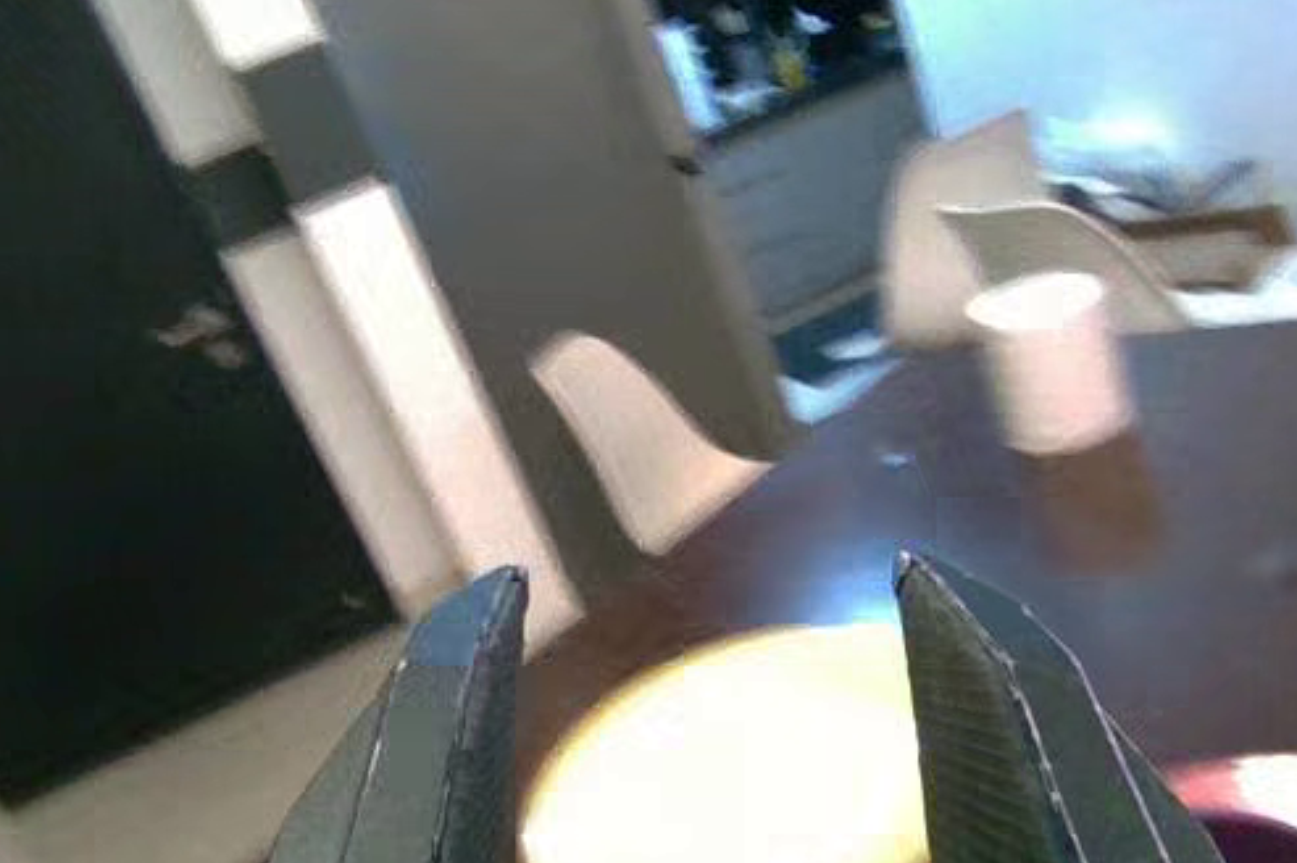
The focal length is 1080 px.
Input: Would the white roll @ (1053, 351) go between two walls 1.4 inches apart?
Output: nope
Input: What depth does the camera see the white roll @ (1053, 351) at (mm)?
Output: 662 millimetres
